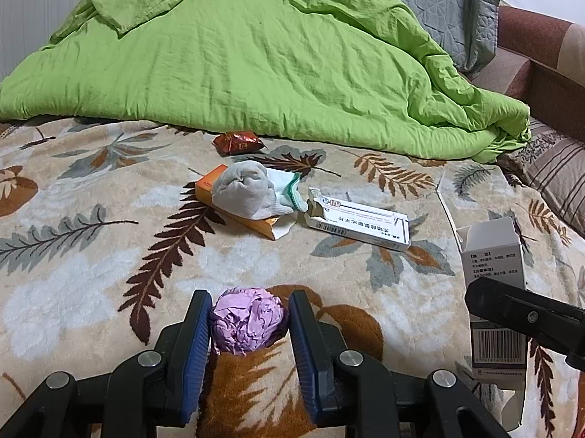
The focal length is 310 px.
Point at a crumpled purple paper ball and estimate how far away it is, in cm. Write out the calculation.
Position in the image: (248, 327)
Opposite edges: (210, 321), (287, 321)
Apparent size = 287 − 210 = 77 px
Physical size ≈ 2.8 cm
Distance = focal length × physical size / apparent size = 310 × 2.8 / 77 = 11.3 cm
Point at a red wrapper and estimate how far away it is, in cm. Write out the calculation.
Position in the image: (239, 142)
Opposite edges: (214, 145), (261, 141)
Apparent size = √((261 − 214)² + (145 − 141)²) = 47 px
Physical size ≈ 7.1 cm
Distance = focal length × physical size / apparent size = 310 × 7.1 / 47 = 46.8 cm
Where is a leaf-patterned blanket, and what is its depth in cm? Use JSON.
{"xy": [50, 287], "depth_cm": 21.0}
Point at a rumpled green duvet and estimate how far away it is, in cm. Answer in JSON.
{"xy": [253, 53], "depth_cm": 54.1}
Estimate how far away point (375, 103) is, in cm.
59.0
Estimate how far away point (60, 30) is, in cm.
59.1
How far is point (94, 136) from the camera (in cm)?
43.5
